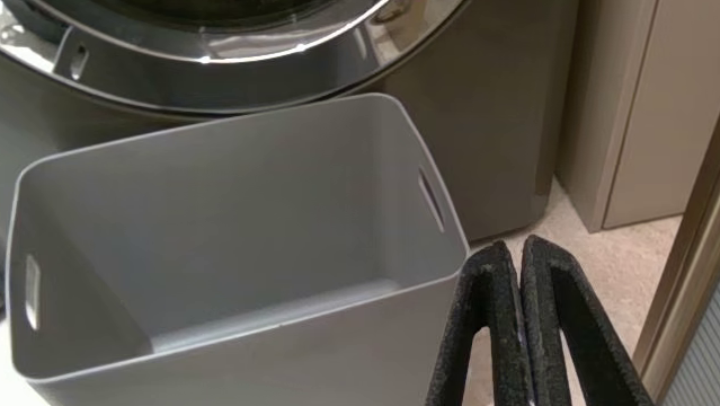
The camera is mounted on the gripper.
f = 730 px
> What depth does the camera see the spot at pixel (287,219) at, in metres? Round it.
0.82 m.
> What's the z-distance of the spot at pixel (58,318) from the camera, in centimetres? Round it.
67 cm.
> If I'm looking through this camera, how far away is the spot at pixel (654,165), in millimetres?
875 mm.
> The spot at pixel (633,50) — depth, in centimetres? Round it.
76 cm.
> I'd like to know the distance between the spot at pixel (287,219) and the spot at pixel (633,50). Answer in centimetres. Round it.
41 cm.
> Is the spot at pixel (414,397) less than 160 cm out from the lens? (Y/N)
Y.
